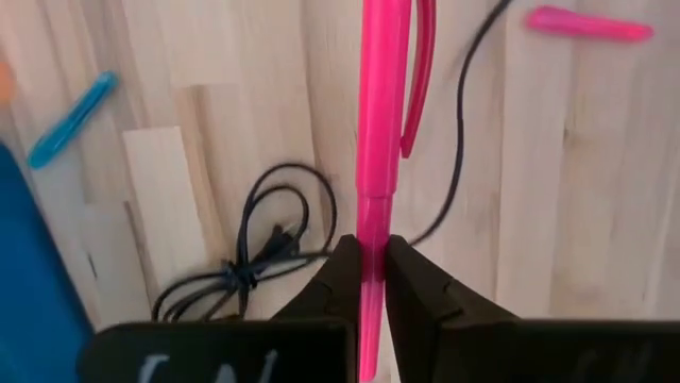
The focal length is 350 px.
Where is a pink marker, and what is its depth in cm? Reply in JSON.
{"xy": [378, 127], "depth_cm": 8.4}
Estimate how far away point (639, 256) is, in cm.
28.3
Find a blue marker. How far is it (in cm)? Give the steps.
Position in the image: (71, 120)
Edges: (29, 167), (116, 76)
Size in pixels = sqrt((116 - 29)^2 + (167 - 76)^2) = 126 px
True size ≈ 9.0 cm
Depth = focal length * true size / size in pixels = 350 * 9.0 / 126 = 25.0 cm
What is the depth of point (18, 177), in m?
0.244
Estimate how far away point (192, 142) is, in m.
0.247
